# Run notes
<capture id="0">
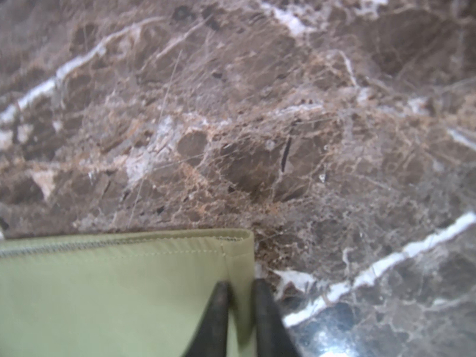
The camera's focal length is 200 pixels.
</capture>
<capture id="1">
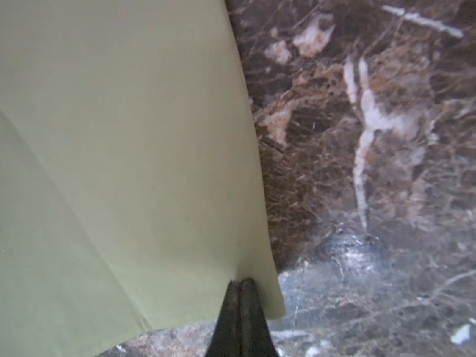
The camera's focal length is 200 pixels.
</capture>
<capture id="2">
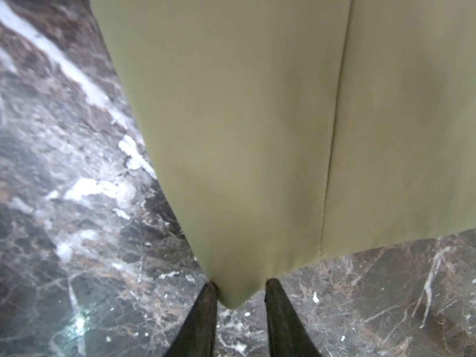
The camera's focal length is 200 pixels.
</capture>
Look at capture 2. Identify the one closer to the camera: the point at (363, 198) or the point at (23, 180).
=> point at (23, 180)
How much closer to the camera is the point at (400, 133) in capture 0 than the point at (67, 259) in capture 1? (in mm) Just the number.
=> 25
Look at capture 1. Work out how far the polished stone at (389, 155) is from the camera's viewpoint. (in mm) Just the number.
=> 86
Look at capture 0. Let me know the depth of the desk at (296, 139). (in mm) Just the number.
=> 102
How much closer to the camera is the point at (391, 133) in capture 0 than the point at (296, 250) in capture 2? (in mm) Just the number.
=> 22
